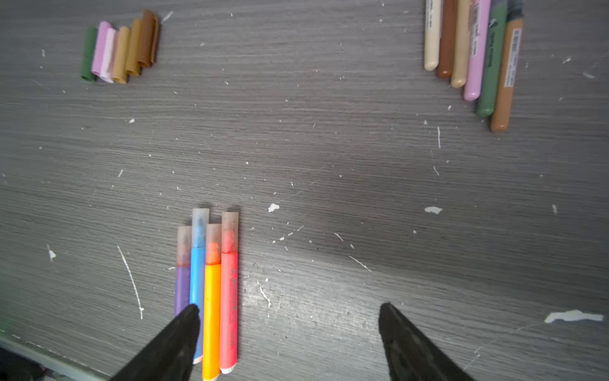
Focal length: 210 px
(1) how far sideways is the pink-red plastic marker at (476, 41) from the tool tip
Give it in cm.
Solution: 13.9 right
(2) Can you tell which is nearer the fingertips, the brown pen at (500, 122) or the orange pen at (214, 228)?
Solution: orange pen
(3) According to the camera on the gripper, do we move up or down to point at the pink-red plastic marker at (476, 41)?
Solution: up
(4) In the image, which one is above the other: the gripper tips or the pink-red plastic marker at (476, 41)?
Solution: the pink-red plastic marker at (476, 41)
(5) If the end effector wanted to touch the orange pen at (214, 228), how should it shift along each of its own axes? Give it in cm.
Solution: 7.8 left, 3.2 down and 10.5 forward
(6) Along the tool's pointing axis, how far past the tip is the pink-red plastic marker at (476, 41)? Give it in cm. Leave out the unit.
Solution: 13.3
